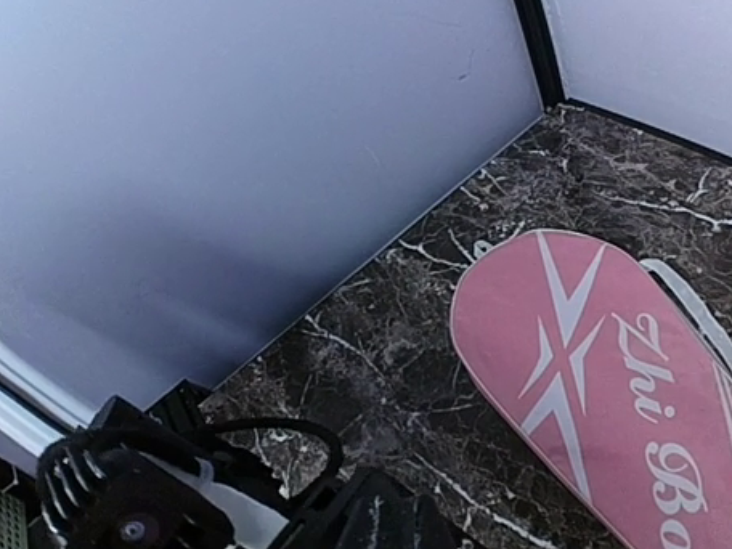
[request] I'd like the distance from the camera to point column 694, row 511.
[reply] 37.3 cm
[request] what's the real distance point column 691, row 228 to point column 694, row 511
[reply] 32.8 cm
[request] How distant is point column 475, row 435 from point column 143, row 427?
[reply] 37.3 cm
[request] Hey, which is nearer the camera, point column 143, row 427 or point column 475, row 435?
[reply] point column 143, row 427
